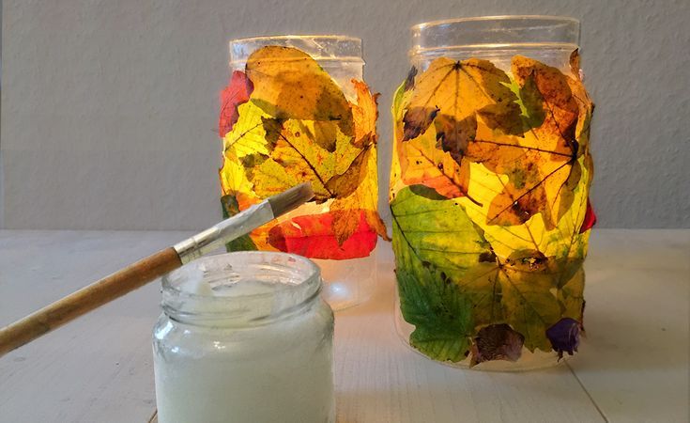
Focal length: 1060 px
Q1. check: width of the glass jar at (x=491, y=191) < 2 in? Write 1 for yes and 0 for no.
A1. 0

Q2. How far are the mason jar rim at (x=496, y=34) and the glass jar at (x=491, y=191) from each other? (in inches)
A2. 3.0 in.

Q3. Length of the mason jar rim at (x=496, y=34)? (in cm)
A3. 8.0 cm.

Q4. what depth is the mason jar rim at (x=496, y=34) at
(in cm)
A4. 50.8 cm.

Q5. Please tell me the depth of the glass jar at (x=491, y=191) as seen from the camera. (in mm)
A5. 507 mm.

